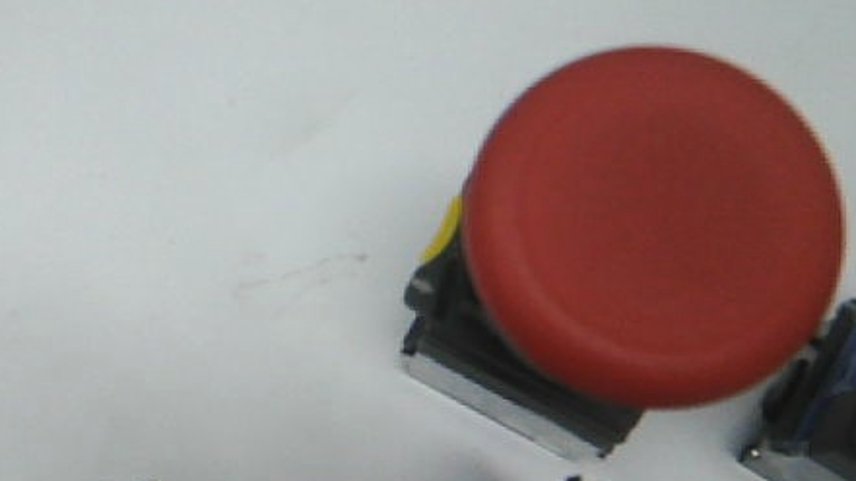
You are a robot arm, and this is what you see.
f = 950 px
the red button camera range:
10 centimeters
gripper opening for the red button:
4 centimeters
